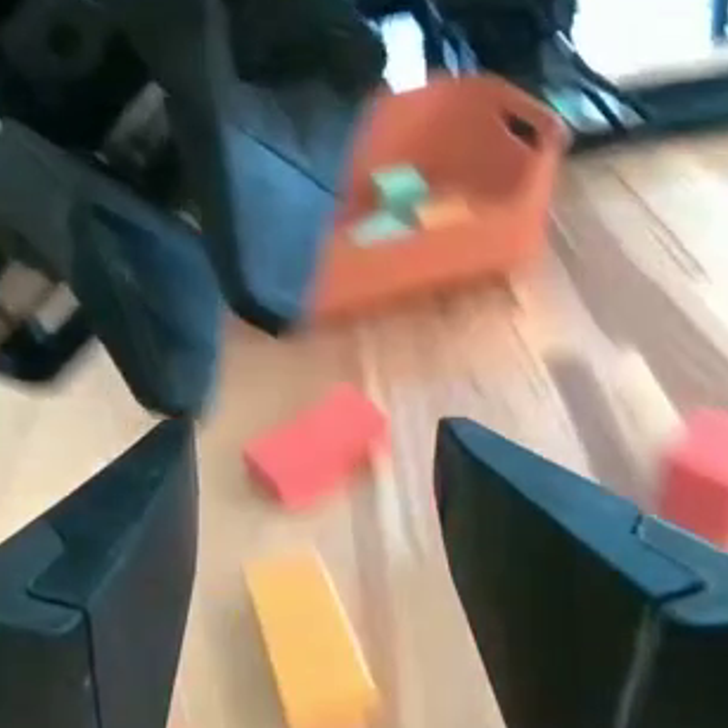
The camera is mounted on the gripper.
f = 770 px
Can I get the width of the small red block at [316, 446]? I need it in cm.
About 4 cm
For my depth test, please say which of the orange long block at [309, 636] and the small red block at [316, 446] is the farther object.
The small red block
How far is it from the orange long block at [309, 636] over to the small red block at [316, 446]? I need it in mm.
About 91 mm
